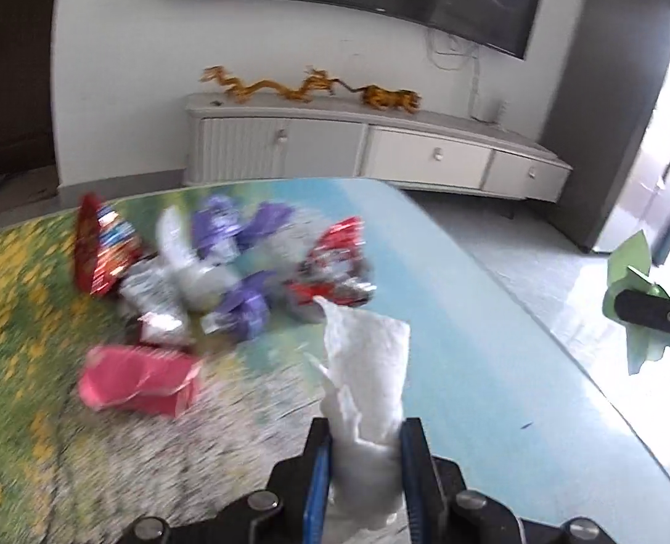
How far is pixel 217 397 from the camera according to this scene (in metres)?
0.216

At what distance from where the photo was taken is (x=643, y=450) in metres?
0.208

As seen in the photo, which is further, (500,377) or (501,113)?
(501,113)

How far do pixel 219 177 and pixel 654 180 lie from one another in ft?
6.963

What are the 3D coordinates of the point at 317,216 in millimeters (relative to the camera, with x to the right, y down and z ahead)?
(-20, -62, 422)

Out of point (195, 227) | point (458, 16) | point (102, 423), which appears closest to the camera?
point (102, 423)

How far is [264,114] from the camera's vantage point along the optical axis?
117.1 cm

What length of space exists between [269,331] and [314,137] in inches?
44.66

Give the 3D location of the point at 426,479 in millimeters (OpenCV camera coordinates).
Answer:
(22, 49, 79)

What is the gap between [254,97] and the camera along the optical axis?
4.151 feet

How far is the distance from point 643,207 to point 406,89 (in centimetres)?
144.9

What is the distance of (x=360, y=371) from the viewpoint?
118mm

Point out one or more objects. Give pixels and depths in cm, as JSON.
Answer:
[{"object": "table", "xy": [484, 345], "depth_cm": 28.7}, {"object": "crumpled white paper towel", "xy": [365, 382], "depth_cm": 11.5}, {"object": "flattened pink packet", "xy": [138, 382], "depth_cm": 18.1}]

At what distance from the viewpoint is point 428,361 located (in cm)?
26.5

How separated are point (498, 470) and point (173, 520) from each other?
0.632ft

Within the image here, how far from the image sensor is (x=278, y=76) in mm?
1350

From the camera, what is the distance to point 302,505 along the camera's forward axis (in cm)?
7.0
